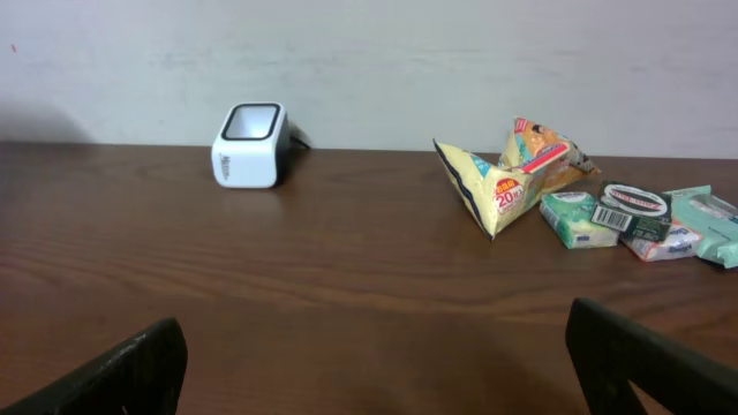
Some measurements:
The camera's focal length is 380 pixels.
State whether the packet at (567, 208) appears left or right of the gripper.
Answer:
right
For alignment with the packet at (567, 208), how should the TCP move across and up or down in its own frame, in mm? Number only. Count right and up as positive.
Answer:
[219, -100]
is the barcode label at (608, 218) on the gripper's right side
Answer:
Yes
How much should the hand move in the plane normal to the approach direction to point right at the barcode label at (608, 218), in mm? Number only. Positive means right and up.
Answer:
[240, -94]
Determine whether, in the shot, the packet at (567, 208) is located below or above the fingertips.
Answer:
Above
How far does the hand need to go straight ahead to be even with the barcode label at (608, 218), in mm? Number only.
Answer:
262
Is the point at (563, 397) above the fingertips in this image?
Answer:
No
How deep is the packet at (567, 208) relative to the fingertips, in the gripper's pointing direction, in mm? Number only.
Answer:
299
